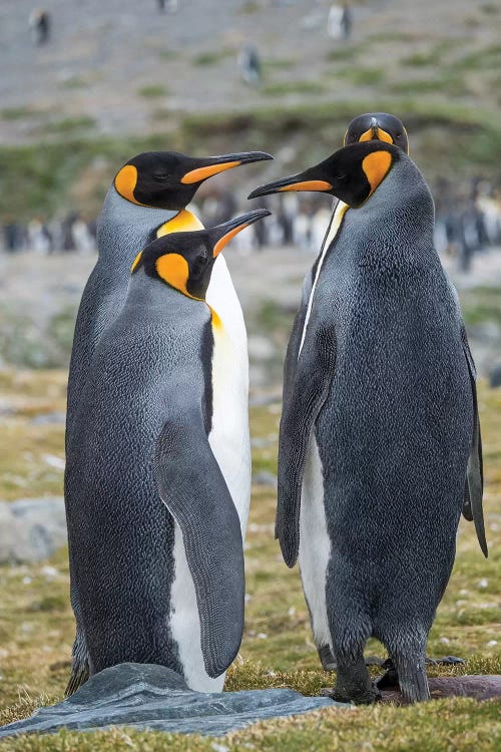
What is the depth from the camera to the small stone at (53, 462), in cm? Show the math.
Edges: (42, 458), (64, 466)
True span parallel to the image plane ≈ 33.7 cm
Apparent span = √((64 - 42)² + (466 - 458)²) = 23 px
Focal length ≈ 2370 px
Depth = focal length × true span / apparent span = 2370 × 33.7 / 23 = 3472.6 cm
